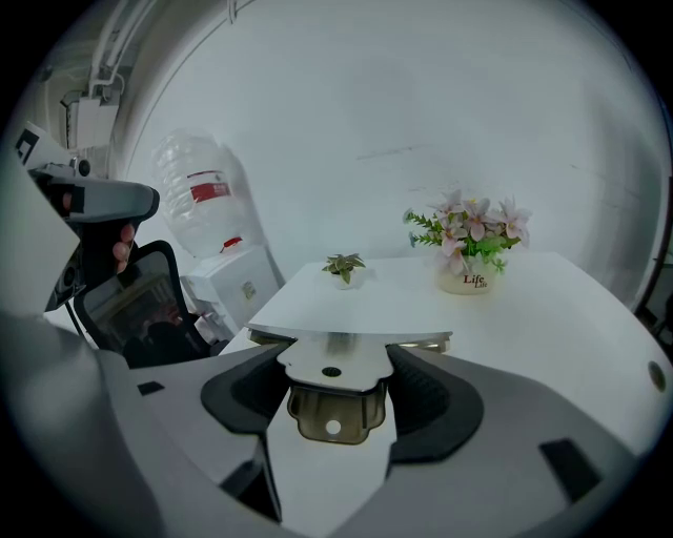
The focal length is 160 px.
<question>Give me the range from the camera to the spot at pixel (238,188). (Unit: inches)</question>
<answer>Around 22.3 inches.</answer>
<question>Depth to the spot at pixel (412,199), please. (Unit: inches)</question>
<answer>Around 16.8 inches.</answer>
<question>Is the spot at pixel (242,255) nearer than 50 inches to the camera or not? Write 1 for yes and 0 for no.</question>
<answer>1</answer>
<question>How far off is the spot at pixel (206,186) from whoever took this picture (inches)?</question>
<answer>Around 16.4 inches.</answer>
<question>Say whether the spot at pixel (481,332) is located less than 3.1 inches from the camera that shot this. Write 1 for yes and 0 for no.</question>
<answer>0</answer>
